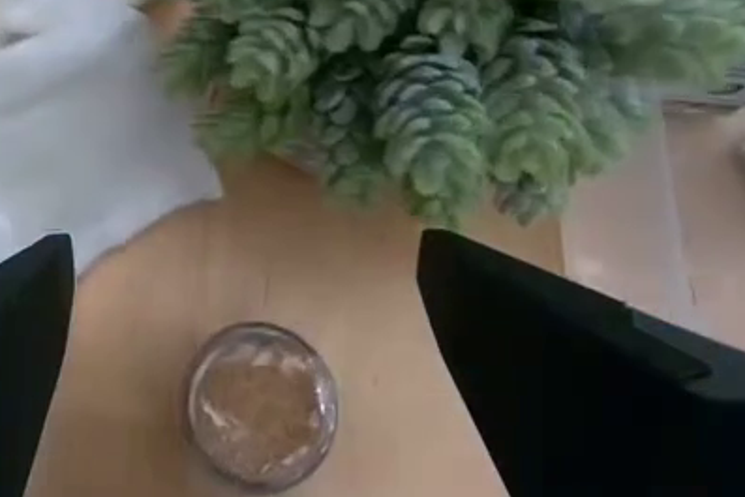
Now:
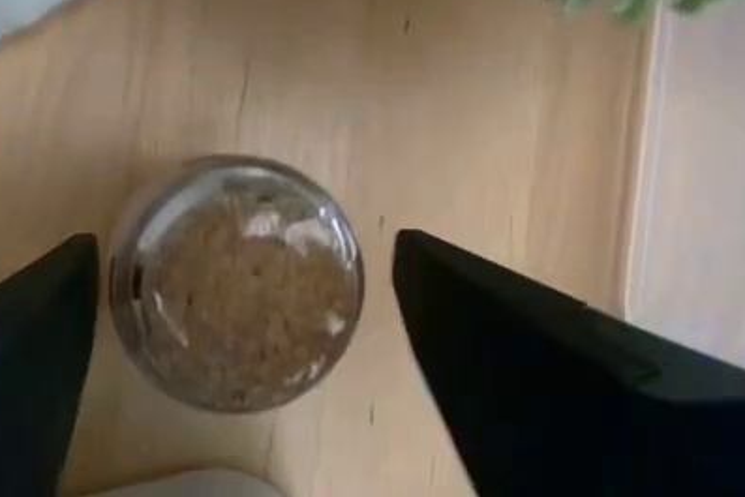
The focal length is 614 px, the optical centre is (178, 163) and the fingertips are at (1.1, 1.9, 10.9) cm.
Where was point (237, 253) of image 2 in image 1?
[252, 377]
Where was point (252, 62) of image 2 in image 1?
[271, 268]
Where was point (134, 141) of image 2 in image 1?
[193, 319]
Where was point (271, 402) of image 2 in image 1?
[283, 481]
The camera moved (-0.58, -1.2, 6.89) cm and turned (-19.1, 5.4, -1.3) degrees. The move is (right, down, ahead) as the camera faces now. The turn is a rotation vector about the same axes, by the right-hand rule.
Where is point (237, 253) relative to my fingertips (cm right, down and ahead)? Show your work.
Match in image 1: (252, 377)
Lens distortion: small
Corrected for the turn = (252, 377) rotated by (19.1, -5.4, 1.3) degrees = (188, 164)
Disparity in y = 164 - 253 = -89 px
Pixels from centre = 164 - 163 = 1 px
Depth = (focal length * move down - pixels from centre * move ahead) / disparity = (614 * (-1.2) - 1 * 6.89) / (-89) = (-736.8 - 6.89) / (-89) = -743.69 / (-89) = 8.4 cm
Right of the camera = (x - centre x) * depth / focal length = (237 - 178) * 8.4 / 614 = 0.8 cm
Down from the camera = (y - centre y) * depth / focal length = (253 - 163) * 8.4 / 614 = 1.2 cm
From the fingertips = (right, down, depth) - fingertips = (0.8, 1.2, 8.4) - (1.1, 1.9, 10.9) = (-0.3, -0.7, -2.5) cm
Between the fingers? maybe
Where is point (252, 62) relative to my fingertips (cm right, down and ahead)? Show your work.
Match in image 1: (271, 268)
Lens distortion: small
Corrected for the turn = (271, 268) rotated by (19.1, -5.4, 1.3) degrees = (212, 63)
Disparity in x = 212 - 252 = -40 px
Pixels from centre = 212 - 178 = 34 px
Depth = (focal length * move right - pixels from centre * move ahead) / disparity = (614 * (-0.58) - 34 * 6.89) / (-40) = (-356.12 - 234.26) / (-40) = -590.38 / (-40) = 14.8 cm
Right of the camera = (x - centre x) * depth / focal length = (252 - 178) * 14.8 / 614 = 1.8 cm
Down from the camera = (y - centre y) * depth / focal length = (62 - 163) * 14.8 / 614 = -2.4 cm
From the fingertips = (right, down, depth) - fingertips = (1.8, -2.4, 14.8) - (1.1, 1.9, 10.9) = (0.7, -4.3, 3.9) cm
Between the fingers? no
